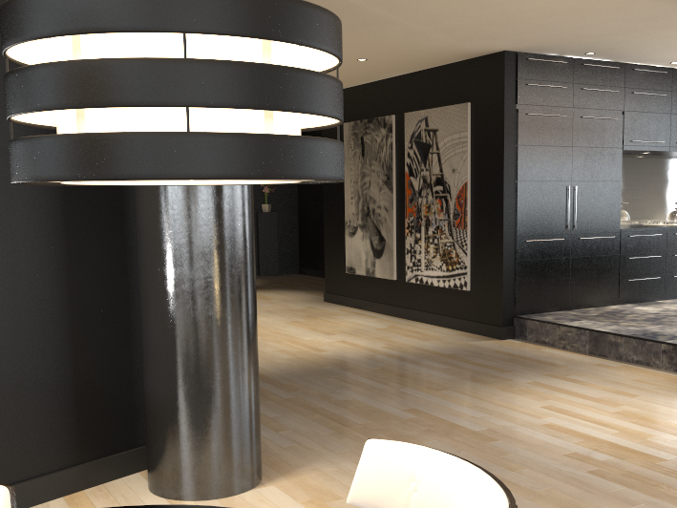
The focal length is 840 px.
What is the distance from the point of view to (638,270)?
29.3 ft

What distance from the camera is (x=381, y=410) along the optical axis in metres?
5.49

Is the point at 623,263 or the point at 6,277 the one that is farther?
the point at 623,263

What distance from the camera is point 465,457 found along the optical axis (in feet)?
14.5

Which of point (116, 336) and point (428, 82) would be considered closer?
point (116, 336)

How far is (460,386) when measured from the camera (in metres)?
6.13

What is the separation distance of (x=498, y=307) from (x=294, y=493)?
458 centimetres

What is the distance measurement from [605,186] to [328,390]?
13.6 ft

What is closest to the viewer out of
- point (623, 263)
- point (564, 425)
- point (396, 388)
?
point (564, 425)

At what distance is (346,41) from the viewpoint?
749 cm

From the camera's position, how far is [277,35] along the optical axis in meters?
1.23

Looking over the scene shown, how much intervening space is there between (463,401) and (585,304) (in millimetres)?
3428

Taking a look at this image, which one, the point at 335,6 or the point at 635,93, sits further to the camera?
the point at 635,93

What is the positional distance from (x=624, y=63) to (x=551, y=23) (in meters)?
2.31

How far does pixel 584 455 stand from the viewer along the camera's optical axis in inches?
173

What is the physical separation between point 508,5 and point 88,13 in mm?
5351

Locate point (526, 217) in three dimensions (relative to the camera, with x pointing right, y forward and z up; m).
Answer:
(1.83, 8.13, 0.36)

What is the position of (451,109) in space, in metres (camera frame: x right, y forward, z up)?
(1.15, 8.64, 1.47)

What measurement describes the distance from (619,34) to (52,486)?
5742 millimetres

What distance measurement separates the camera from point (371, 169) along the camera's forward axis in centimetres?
1008

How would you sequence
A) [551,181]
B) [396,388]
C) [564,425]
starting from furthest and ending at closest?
1. [551,181]
2. [396,388]
3. [564,425]

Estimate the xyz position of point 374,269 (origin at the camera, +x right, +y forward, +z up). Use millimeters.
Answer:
(438, 10122, -192)

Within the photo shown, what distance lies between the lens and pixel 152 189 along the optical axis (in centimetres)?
384
